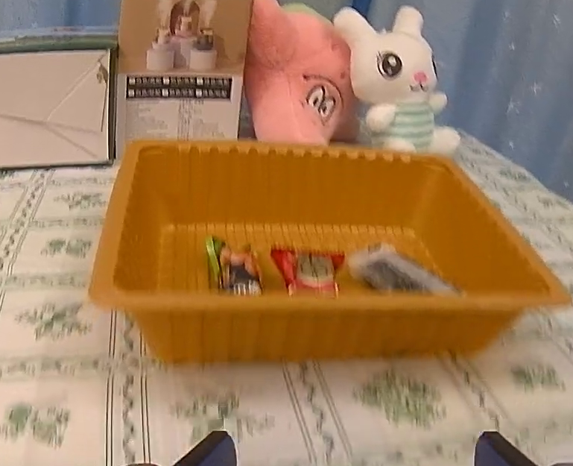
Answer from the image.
<question>What's the straight distance from the orange plastic tray near x=327, y=326 over to the white bunny plush near x=401, y=78 in metres?</question>
<answer>0.375</answer>
<question>In terms of depth, which comes first from the camera: the orange plastic tray near x=327, y=326 or the point at x=46, y=60?</question>
<answer>orange plastic tray near x=327, y=326</answer>
<question>farther from camera: the point at x=2, y=329 or the white bunny plush near x=401, y=78?</question>
<answer>white bunny plush near x=401, y=78</answer>
<question>I'd like the distance from the camera to the brown carton near x=184, y=58. In metres, please.</question>
<answer>0.552</answer>
<question>From where this photo was taken, how far away is the pink plush near x=301, y=74 in metres?</question>
<answer>0.601</answer>
<question>Tell me how far into the scene the point at x=286, y=197 sits, measured from the camera. In metres, please.</question>
<answer>0.456</answer>
<question>Who is nearer to the camera, the point at x=312, y=122 or the point at x=204, y=260?</question>
<answer>point at x=204, y=260</answer>
<question>Identify the one closer to the camera: the point at x=337, y=109 or the point at x=26, y=245.</question>
<answer>point at x=26, y=245</answer>
